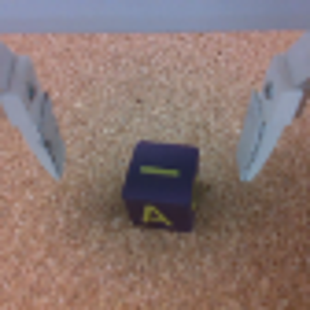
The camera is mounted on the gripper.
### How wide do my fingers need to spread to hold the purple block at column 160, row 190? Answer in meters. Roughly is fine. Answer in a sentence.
Edge to edge, the purple block at column 160, row 190 spans 0.03 m.

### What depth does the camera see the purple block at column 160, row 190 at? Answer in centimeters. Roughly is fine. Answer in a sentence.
The distance from the camera to the purple block at column 160, row 190 is 19 cm.

